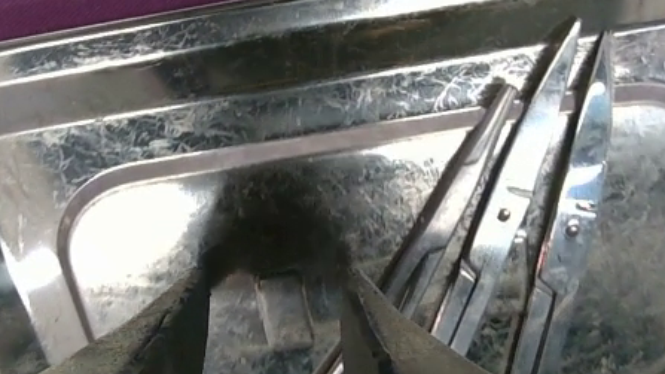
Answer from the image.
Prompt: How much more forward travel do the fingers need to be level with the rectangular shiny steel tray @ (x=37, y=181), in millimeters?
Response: 16

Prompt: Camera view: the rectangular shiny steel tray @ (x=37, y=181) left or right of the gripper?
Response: left

